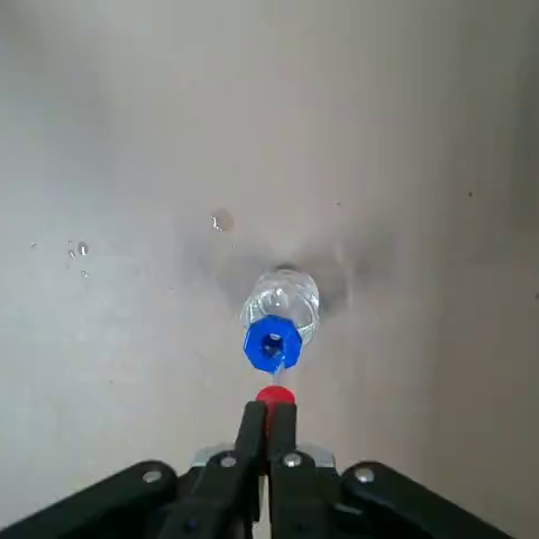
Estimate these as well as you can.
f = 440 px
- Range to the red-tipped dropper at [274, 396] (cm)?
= 15.6
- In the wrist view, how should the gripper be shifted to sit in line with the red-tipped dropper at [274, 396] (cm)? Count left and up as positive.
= [-0.1, +0.9]
